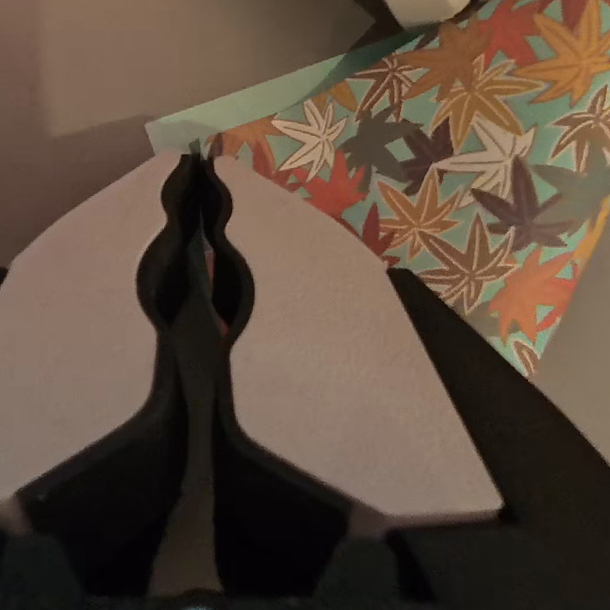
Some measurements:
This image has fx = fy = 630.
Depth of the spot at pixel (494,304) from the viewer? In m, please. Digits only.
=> 0.128
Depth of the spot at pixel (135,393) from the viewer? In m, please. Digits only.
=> 0.074
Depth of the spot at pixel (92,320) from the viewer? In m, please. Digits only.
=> 0.082
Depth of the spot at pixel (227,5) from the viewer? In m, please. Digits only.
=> 0.135
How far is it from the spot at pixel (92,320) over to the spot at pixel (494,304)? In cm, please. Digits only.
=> 7.8
